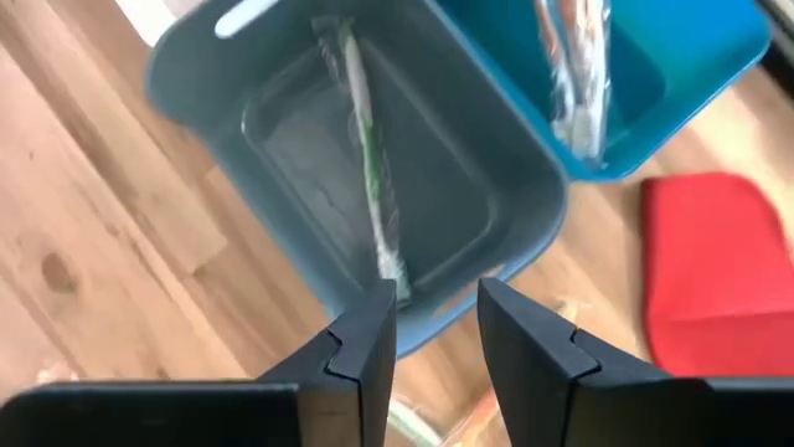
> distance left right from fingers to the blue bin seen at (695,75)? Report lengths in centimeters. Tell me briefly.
Probably 17.1cm right.
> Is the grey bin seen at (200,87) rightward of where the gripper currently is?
no
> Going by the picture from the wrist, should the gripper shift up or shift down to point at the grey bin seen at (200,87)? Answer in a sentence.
The answer is up.
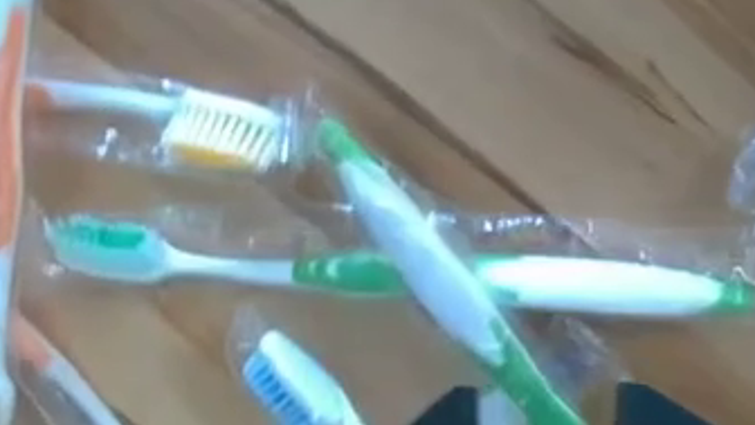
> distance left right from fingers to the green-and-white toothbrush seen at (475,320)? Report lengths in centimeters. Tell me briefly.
Probably 1.4cm left.
